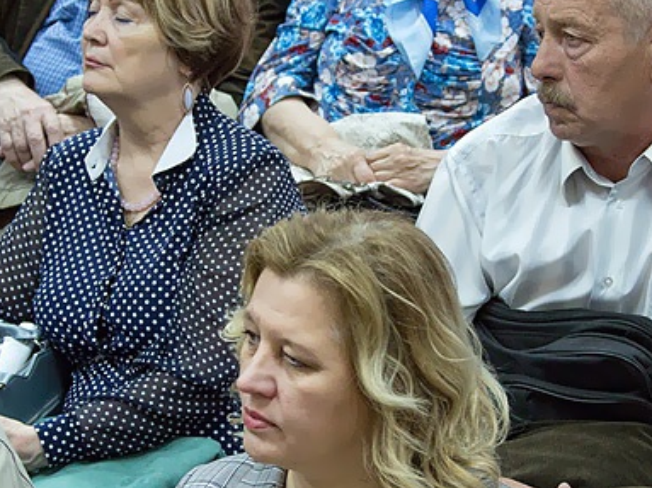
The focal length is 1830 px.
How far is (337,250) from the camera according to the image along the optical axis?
2.16m

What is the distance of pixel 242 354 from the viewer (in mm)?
2200

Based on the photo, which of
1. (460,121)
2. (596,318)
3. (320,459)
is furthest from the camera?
(460,121)

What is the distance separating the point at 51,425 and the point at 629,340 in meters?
0.87

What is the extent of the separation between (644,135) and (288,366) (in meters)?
0.88

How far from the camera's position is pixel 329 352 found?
7.01 feet

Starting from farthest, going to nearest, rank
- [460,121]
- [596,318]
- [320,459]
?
1. [460,121]
2. [596,318]
3. [320,459]

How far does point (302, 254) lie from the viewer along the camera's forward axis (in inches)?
85.5

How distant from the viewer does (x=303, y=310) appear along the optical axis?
84.6 inches

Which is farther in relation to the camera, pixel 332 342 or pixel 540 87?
pixel 540 87

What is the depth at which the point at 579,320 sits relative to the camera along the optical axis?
261 centimetres

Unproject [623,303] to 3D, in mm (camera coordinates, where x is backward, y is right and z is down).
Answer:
(-2757, 450, 90)

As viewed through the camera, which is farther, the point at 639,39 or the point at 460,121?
the point at 460,121

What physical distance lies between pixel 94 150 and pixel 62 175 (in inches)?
2.8

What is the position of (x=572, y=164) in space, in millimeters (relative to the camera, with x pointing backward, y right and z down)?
(-2808, 379, -123)

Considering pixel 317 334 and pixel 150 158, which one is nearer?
pixel 317 334

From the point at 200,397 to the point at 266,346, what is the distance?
25.7 inches

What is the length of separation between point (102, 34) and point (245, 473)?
3.37ft

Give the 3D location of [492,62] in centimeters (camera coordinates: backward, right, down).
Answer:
(-366, 33, -36)

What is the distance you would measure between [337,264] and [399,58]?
161 centimetres

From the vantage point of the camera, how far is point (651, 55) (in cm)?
274

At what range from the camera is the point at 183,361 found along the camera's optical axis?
281cm

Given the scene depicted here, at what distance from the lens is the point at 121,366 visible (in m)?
2.87
